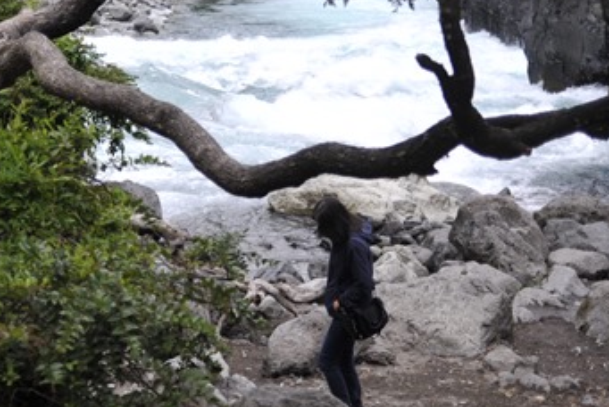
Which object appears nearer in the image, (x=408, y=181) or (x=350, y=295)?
(x=350, y=295)

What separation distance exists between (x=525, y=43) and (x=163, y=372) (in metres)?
3.23

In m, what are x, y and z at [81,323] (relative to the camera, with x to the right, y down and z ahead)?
(-0.85, 0.46, 4.57)

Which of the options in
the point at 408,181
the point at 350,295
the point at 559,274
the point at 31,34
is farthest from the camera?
the point at 408,181

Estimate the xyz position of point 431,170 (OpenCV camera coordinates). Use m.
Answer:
(0.55, -0.15, 5.36)

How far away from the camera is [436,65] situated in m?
4.93

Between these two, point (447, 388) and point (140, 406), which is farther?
point (447, 388)

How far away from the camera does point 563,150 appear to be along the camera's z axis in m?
12.2

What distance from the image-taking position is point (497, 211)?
472 inches

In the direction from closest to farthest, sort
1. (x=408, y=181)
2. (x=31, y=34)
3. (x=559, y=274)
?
(x=31, y=34)
(x=559, y=274)
(x=408, y=181)

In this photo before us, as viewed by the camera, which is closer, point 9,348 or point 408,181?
point 9,348

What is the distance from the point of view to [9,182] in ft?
19.6

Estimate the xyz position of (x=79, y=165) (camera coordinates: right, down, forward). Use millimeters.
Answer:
(-1204, -204, 6379)

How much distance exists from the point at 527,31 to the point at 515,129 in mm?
1828

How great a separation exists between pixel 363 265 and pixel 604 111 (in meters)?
1.95

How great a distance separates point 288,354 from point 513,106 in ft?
11.8

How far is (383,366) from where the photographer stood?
9021mm

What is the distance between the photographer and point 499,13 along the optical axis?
20.6ft

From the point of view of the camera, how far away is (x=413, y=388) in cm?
862

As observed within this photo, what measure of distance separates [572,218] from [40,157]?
722 centimetres

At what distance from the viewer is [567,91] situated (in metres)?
6.11

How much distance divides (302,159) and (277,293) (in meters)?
5.36

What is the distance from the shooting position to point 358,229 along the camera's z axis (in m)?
6.84
